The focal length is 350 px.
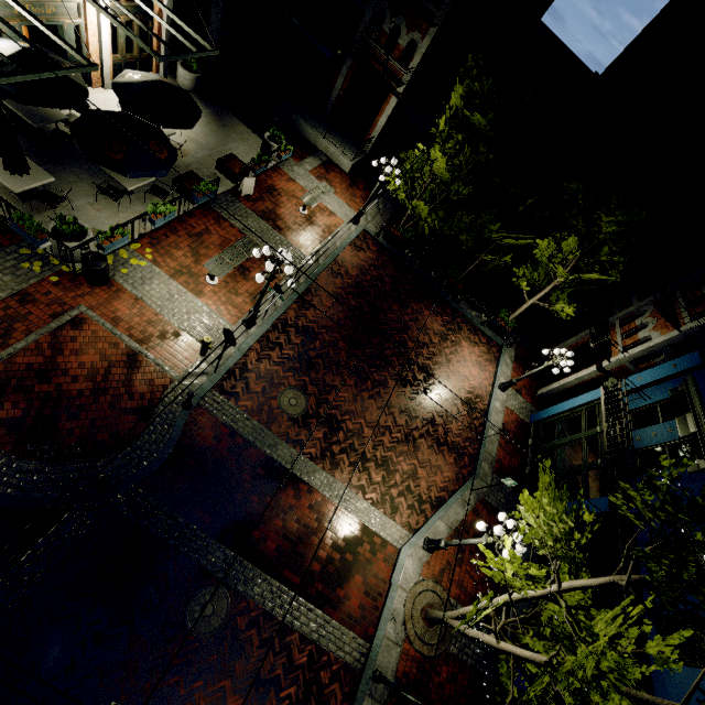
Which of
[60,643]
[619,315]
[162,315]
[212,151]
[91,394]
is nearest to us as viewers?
[60,643]

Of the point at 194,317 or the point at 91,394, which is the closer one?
the point at 91,394

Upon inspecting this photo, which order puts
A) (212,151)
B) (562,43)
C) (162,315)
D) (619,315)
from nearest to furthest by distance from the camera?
(162,315)
(212,151)
(619,315)
(562,43)

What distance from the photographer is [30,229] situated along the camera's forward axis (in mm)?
9109

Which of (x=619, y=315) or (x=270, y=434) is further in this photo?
(x=619, y=315)

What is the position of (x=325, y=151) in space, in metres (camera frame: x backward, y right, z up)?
(-19.50, -1.49, 11.12)

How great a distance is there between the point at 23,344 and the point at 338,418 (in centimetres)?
881

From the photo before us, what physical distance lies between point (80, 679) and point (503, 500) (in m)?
13.2

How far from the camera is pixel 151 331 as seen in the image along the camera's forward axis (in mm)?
10461

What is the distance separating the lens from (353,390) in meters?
13.1

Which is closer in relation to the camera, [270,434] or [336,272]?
[270,434]

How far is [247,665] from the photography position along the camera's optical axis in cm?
805

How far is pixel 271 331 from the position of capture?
41.3 ft

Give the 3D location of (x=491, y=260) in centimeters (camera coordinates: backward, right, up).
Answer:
(-1638, 647, 427)

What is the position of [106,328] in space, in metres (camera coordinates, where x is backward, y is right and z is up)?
(-9.87, -6.89, 0.66)

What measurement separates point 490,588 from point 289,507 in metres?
7.50

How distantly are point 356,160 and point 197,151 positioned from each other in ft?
28.4

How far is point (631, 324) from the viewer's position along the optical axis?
639 inches

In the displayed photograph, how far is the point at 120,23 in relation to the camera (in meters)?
11.4

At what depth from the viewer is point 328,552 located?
10016 mm

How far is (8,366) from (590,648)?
13081 millimetres

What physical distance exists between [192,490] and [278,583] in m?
3.25

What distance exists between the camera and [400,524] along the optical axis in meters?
11.5
